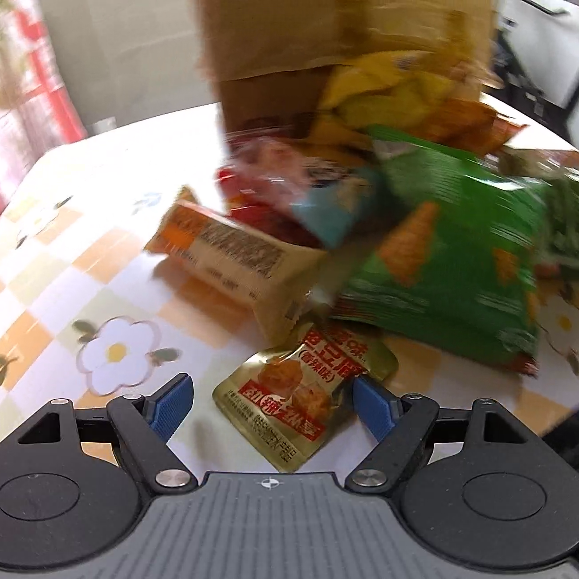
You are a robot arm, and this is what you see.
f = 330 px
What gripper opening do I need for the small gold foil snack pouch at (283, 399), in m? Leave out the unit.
0.052
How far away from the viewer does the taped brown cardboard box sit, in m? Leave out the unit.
0.212
